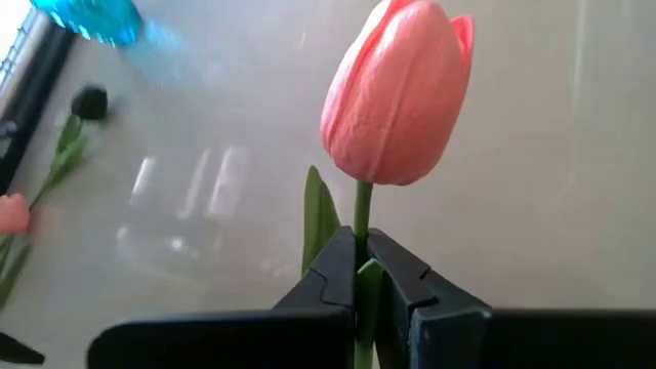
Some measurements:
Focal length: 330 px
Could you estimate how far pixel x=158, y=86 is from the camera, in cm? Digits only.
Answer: 39.2
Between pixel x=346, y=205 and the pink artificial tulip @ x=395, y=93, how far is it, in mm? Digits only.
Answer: 167
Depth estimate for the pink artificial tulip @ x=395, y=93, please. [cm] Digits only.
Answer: 7.7
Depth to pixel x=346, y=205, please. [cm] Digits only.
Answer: 24.0
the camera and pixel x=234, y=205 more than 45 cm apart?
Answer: no
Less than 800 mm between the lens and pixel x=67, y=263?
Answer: yes
